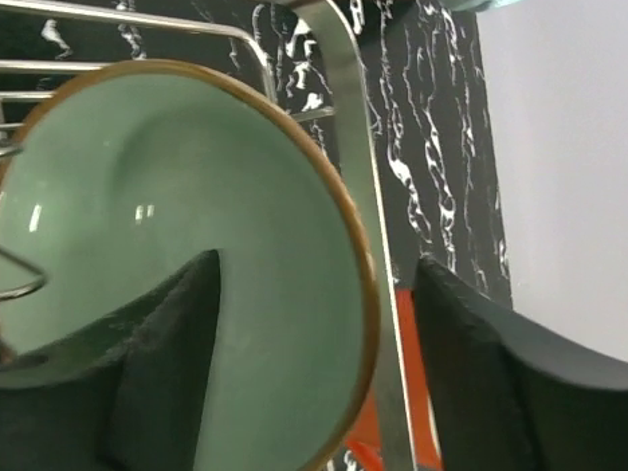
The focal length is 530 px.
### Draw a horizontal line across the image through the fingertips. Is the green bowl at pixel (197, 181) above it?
Yes.

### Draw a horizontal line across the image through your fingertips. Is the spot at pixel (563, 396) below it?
Yes.

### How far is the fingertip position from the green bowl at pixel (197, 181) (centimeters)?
4.1 centimetres in a straight line.

